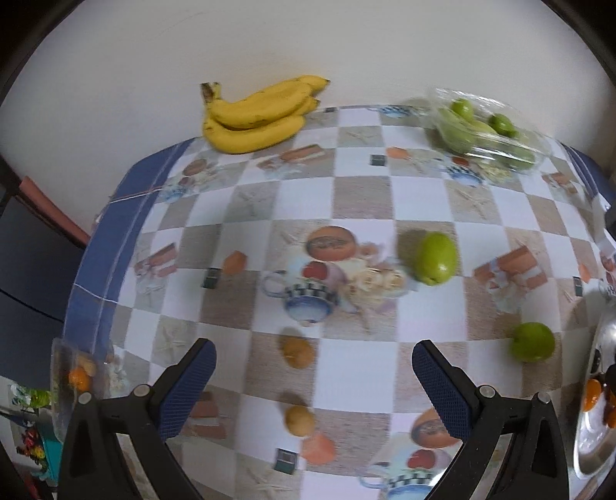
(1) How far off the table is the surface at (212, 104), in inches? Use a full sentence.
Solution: Relative to the table, the height of the surface at (212, 104) is 3.3in.
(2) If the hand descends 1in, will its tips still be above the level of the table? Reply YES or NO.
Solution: YES
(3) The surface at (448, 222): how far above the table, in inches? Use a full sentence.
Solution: Measured up from the table, the surface at (448, 222) is at 0.0in.
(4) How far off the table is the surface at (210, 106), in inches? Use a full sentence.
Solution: The surface at (210, 106) is 3.2in above the table.
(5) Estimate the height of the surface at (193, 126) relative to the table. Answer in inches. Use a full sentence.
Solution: Measured up from the table, the surface at (193, 126) is at 1.0in.
